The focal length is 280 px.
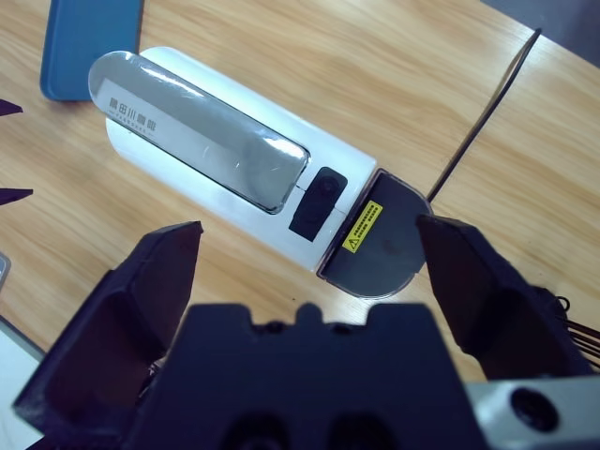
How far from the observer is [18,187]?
17.85 inches

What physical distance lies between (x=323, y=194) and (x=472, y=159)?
0.301 m

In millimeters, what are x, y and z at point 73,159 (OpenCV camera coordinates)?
(-376, -126, 441)

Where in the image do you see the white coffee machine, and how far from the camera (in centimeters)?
[205,150], 19.1 centimeters

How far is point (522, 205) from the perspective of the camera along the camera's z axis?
0.375 metres

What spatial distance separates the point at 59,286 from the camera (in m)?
0.449

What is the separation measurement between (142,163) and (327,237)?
0.158 meters

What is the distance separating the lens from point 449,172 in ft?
1.245

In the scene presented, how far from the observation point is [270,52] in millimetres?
407

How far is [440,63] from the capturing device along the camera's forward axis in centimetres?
38.3

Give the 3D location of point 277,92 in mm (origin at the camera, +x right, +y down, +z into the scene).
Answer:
(-43, -213, 407)

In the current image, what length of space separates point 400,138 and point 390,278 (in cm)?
24.4

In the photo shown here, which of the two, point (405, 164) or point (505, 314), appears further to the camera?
point (405, 164)

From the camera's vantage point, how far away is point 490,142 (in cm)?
37.7

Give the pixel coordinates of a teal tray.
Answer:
[89,37]

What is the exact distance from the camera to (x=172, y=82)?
0.193 m

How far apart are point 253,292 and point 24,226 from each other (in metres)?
0.407

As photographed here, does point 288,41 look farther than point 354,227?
Yes

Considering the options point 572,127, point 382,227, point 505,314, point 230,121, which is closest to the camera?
point 505,314
